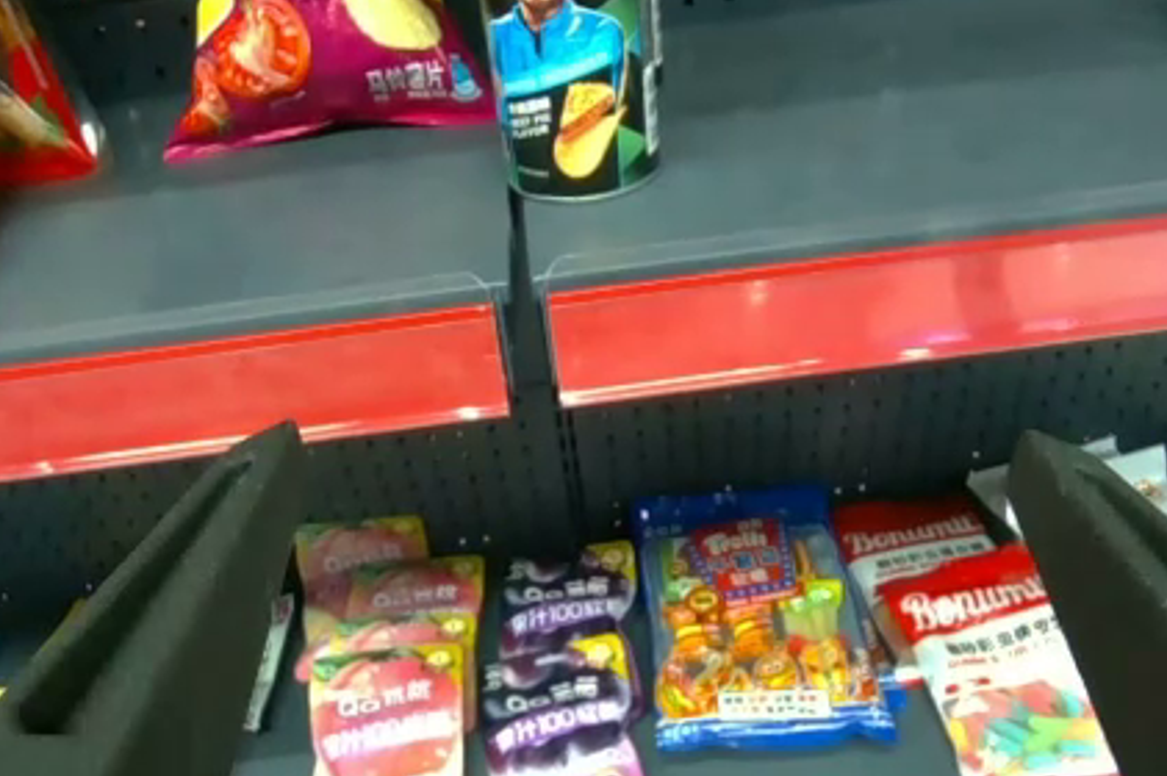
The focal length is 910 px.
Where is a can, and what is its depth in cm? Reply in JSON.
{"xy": [575, 37], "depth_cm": 33.9}
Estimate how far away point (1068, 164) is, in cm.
35.1
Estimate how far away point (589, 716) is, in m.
0.65
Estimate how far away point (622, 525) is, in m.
0.79
